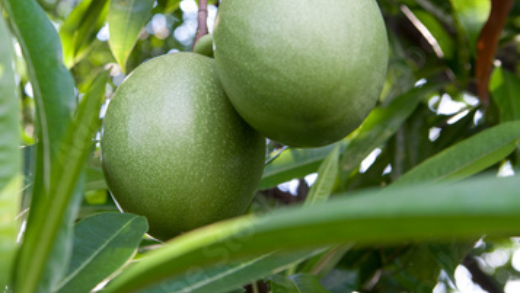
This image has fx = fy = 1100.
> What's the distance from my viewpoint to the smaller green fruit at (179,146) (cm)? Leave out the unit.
50.4
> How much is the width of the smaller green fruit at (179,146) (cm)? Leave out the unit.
8.0
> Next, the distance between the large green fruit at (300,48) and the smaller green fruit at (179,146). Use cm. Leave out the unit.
7.2
